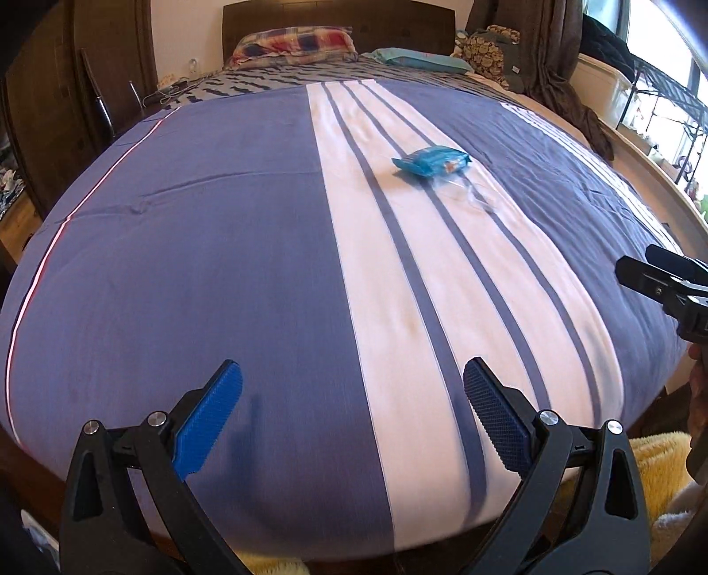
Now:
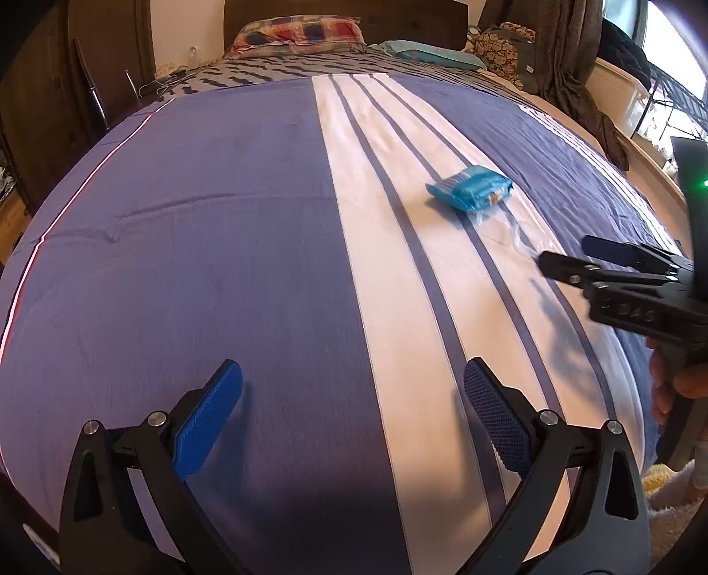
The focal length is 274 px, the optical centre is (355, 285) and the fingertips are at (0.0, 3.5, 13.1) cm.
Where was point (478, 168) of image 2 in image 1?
[439, 147]
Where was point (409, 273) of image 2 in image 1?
[380, 228]
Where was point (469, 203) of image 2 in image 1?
[426, 169]
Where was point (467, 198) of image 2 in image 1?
[424, 166]
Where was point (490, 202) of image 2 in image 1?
[446, 169]
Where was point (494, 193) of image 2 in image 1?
[450, 163]
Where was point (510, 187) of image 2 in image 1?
[467, 160]
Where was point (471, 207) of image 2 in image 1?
[428, 172]
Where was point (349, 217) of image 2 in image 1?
[331, 185]
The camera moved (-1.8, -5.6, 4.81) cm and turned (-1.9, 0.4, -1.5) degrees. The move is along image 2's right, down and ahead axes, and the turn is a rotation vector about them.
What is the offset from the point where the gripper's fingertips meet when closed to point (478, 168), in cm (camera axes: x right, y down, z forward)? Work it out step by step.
Match in image 1: (439, 147)
Lens distortion: too large to triangulate
Estimated depth ~ 22.3 cm
Right of the camera ~ 11.6 cm
Down from the camera ~ -11.1 cm
From the fingertips = (right, down, depth) - fingertips = (11.6, -11.1, 22.3) - (0.0, 3.5, 13.1) = (11.6, -14.6, 9.2) cm
Would closing now pinch that exact spot? no
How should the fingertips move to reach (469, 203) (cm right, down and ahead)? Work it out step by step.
Match in image 1: (426, 169)
Lens distortion: too large to triangulate
Estimated depth ~ 19.1 cm
Right of the camera ~ 8.8 cm
Down from the camera ~ -6.3 cm
From the fingertips = (right, down, depth) - fingertips = (8.8, -6.3, 19.1) - (0.0, 3.5, 13.1) = (8.8, -9.8, 6.0) cm
Would closing now pinch that exact spot? no
